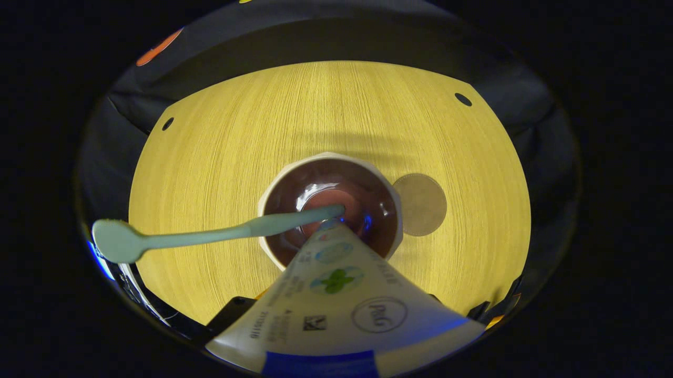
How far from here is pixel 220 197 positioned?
0.233 meters

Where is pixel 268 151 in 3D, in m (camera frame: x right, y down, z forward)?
(-0.109, -0.075, 0.253)

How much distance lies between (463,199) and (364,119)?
0.249 m

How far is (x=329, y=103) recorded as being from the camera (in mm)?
277

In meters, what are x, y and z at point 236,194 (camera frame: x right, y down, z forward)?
(-0.157, 0.004, 0.235)

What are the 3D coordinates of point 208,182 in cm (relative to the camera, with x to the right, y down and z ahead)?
(-22.5, -1.9, 23.7)

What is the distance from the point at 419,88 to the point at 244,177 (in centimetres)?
45.0

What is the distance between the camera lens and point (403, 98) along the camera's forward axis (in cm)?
29.0

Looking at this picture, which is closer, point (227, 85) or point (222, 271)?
point (222, 271)

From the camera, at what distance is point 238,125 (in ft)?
0.859

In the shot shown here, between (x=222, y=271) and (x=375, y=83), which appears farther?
(x=375, y=83)

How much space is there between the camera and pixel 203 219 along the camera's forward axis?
225 mm

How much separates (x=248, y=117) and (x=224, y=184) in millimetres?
150

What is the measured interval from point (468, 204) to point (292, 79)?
1.549 feet

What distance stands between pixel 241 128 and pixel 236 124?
0.066 ft

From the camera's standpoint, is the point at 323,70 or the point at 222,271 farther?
the point at 323,70

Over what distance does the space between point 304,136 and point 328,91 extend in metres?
0.135

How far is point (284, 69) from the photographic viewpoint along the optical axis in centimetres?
29.4

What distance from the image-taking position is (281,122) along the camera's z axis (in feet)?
0.861

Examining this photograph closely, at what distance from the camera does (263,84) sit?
0.283 metres

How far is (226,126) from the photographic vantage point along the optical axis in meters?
0.262
